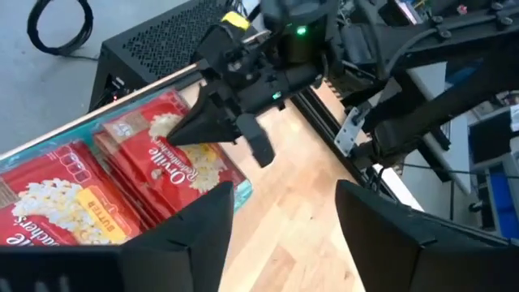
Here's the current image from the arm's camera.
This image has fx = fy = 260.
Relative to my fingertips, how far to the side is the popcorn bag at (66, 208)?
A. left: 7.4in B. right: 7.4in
A

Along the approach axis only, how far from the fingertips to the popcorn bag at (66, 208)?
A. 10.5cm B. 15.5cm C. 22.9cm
A

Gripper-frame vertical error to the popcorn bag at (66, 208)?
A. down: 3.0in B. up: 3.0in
A

